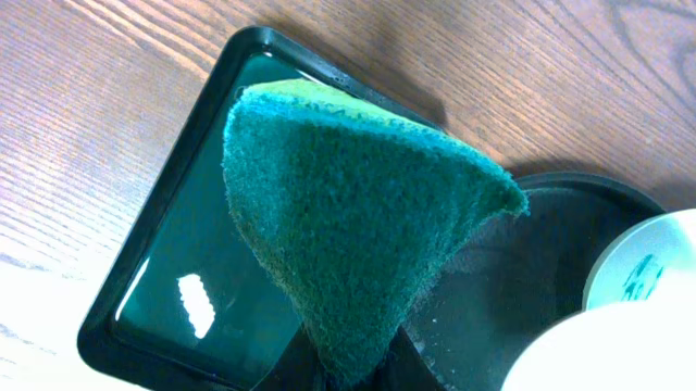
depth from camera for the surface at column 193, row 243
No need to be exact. Somewhere near 285 millimeters.
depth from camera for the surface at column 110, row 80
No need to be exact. Somewhere near 267 millimeters.
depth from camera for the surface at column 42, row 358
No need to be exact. Somewhere near 275 millimeters.
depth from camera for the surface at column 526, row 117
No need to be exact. Somewhere near 328 millimeters.
